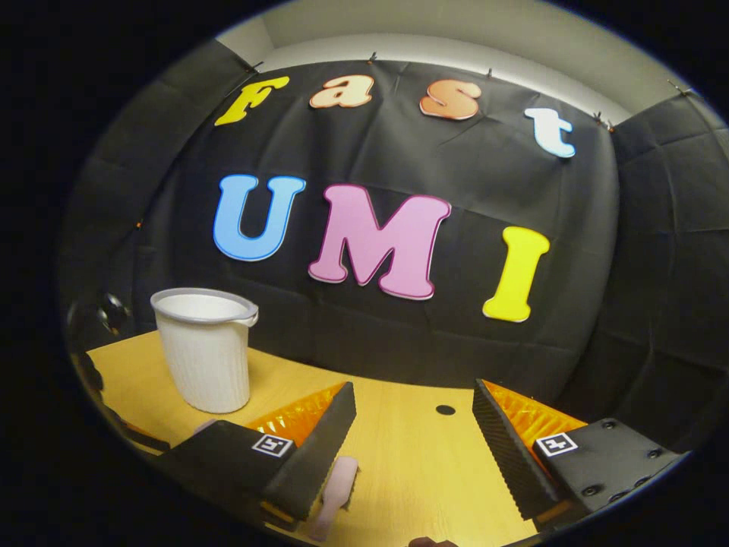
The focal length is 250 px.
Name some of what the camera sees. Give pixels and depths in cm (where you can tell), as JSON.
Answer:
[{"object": "broom", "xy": [332, 494]}, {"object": "bin", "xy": [205, 349]}, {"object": "desk", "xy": [412, 456], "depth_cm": 33.2}]

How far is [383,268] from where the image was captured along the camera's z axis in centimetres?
64.1

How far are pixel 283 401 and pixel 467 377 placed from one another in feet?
1.736

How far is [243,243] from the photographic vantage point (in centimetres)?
70.6

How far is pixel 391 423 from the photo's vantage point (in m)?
0.448

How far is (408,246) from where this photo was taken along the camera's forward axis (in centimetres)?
62.2

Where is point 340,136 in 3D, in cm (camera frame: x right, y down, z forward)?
(-9.7, -47.4, 64.0)

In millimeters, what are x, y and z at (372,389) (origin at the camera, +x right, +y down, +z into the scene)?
(8, 362, 605)

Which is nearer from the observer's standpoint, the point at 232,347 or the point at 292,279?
the point at 232,347

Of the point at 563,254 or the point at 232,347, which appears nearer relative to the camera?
the point at 232,347

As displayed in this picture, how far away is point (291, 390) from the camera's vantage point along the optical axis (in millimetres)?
539

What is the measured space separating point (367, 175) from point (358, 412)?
0.692m

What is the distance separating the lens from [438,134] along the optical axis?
0.607m

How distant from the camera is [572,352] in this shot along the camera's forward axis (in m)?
0.553

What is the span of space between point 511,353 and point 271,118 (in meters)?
1.230

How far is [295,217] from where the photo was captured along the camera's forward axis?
2.225 ft

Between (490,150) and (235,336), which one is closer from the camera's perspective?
(235,336)

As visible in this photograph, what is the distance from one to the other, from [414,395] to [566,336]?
537mm
